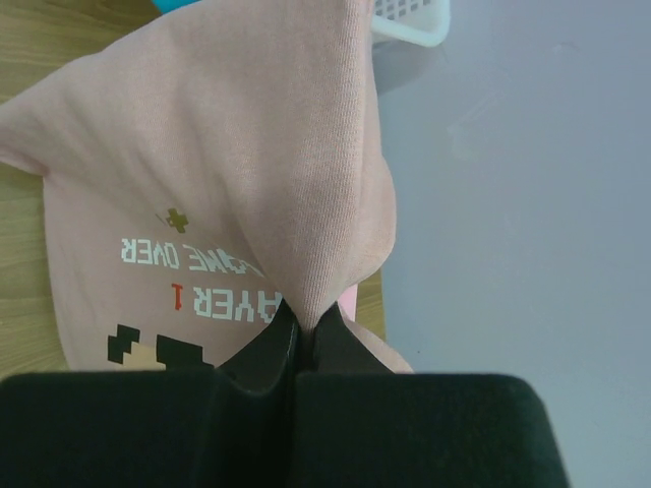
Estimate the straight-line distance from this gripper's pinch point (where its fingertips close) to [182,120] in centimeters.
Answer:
8.6

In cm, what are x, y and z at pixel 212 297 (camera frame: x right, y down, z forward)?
(-5.0, 2.2, 17.2)

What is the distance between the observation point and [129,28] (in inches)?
12.50

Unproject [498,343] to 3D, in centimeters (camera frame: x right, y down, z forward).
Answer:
(18.1, 10.3, 42.1)

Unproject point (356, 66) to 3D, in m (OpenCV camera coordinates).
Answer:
(0.008, -0.052, 0.114)

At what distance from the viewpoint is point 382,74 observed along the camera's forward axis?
50.5 cm

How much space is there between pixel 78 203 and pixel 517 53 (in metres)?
0.388

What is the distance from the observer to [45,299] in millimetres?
284

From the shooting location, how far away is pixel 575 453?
1.226 feet

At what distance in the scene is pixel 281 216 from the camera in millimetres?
118

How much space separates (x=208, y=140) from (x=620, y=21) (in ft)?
1.133

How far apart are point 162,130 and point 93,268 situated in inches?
4.41

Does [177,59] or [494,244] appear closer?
[177,59]

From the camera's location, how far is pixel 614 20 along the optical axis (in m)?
0.312

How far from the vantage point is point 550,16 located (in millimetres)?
347

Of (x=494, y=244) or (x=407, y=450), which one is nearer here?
(x=407, y=450)

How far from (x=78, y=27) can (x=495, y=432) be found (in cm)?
37.8

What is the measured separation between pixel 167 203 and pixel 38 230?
0.176m

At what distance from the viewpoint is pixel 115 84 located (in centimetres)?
16.1

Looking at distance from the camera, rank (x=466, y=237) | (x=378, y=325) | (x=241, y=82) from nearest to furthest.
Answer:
(x=241, y=82) < (x=466, y=237) < (x=378, y=325)

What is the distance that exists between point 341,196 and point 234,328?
85 mm

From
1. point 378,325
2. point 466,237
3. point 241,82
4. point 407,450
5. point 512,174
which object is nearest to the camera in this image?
point 407,450

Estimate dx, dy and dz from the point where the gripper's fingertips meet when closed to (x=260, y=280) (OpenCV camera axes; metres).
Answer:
(-0.021, -0.006, 0.012)

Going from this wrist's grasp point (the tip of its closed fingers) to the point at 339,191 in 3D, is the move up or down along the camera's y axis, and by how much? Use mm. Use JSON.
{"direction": "up", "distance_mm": 35}

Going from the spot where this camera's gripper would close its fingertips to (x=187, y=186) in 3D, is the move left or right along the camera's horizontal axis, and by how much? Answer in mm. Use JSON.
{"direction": "left", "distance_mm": 50}

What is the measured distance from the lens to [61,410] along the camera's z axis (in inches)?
1.26

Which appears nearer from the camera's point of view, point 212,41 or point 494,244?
point 212,41
